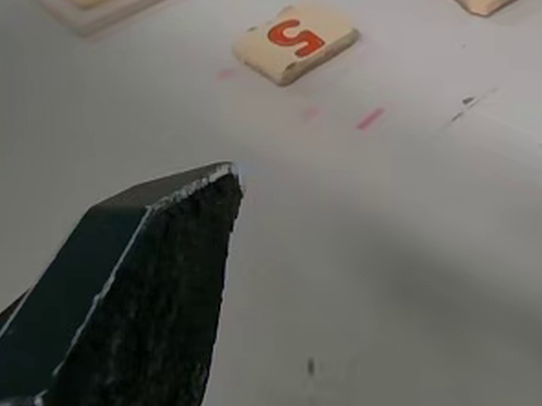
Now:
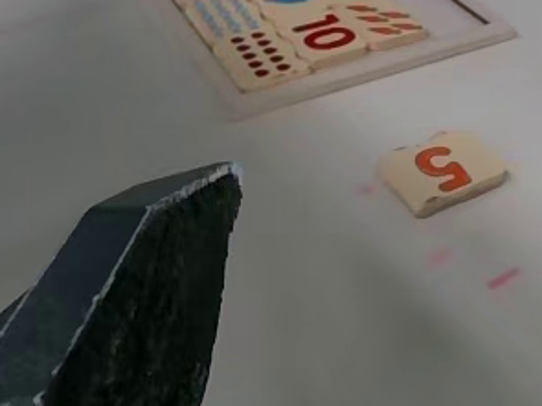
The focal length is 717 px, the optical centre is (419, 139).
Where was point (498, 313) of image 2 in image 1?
[370, 149]
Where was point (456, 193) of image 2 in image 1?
[312, 57]
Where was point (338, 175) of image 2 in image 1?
[197, 65]
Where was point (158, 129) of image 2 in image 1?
[4, 60]
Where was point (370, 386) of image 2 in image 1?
[266, 232]
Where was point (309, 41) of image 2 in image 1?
out of view
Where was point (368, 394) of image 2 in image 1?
[265, 239]
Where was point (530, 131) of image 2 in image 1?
out of view
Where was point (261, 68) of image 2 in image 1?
out of view
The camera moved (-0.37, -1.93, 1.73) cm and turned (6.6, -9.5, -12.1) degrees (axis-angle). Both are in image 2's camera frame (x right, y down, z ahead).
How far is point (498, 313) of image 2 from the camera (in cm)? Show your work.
In image 1: (370, 149)
Lens distortion: small
Corrected for the turn = (370, 149) rotated by (-6.6, 9.5, 12.1) degrees = (479, 234)
Disparity in y = 234 - 313 = -79 px
Pixels from centre = 234 - 139 = 95 px
Depth = (focal length · move down - pixels from centre · move ahead) / disparity = (717 · (-1.93) - 95 · 1.73) / (-79) = (-1383.81 - 164.35) / (-79) = -1548.16 / (-79) = 19.6 cm
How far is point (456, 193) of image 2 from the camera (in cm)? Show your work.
In image 1: (312, 57)
Lens distortion: small
Corrected for the turn = (312, 57) rotated by (-6.6, 9.5, 12.1) degrees = (442, 132)
Disparity in y = 132 - 193 = -61 px
Pixels from centre = 132 - 139 = -7 px
Depth = (focal length · move down - pixels from centre · move ahead) / disparity = (717 · (-1.93) - (-7) · 1.73) / (-61) = (-1383.81 - (-12.11)) / (-61) = -1371.7 / (-61) = 22.5 cm
